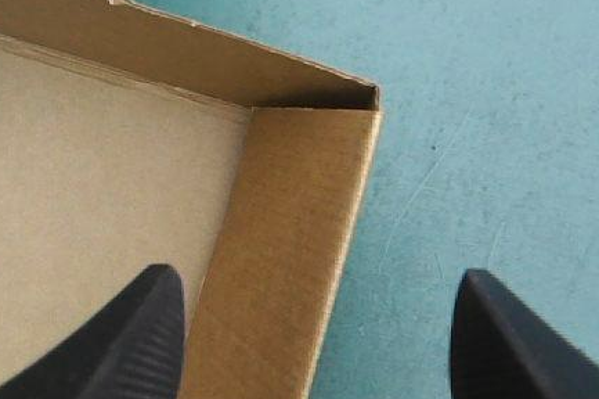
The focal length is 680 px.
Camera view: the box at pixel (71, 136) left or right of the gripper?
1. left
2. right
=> 1
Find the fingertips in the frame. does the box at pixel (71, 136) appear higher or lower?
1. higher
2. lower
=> 1
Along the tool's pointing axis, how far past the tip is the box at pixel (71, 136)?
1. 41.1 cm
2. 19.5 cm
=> 2
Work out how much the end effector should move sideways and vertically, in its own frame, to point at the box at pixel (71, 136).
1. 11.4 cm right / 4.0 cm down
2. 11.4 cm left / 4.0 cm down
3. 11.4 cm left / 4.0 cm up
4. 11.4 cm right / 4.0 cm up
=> 2
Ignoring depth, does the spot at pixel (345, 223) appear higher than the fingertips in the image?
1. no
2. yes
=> 2
